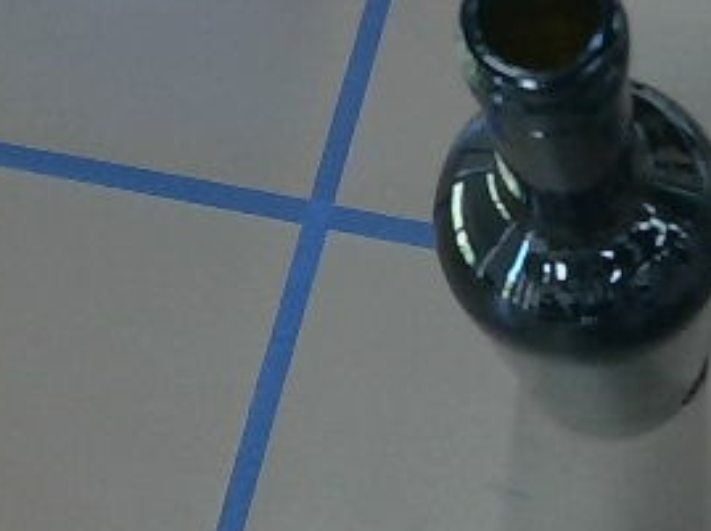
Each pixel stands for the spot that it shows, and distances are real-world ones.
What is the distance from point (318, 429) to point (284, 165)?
104 millimetres

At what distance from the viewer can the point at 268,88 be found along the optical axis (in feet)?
1.611

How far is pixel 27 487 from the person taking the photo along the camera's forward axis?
18.44 inches

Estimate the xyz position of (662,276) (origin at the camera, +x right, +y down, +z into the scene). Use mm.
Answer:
(68, 2, 266)

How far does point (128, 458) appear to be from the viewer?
46.2 centimetres

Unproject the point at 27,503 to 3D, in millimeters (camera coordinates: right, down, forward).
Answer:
(-119, 87, 467)

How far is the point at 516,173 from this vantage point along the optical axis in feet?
0.751

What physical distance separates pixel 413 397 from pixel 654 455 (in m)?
0.088

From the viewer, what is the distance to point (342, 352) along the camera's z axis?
17.82 inches

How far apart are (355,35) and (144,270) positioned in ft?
0.402

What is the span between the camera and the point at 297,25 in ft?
1.625

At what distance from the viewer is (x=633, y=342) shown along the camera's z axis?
0.275 meters

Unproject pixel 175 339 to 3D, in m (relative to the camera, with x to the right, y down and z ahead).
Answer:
(-0.066, 0.028, 0.470)

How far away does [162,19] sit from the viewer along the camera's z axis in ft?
1.677

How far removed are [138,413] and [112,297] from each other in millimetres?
47

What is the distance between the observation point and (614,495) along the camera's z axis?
413 millimetres

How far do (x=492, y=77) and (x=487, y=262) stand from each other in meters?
0.087
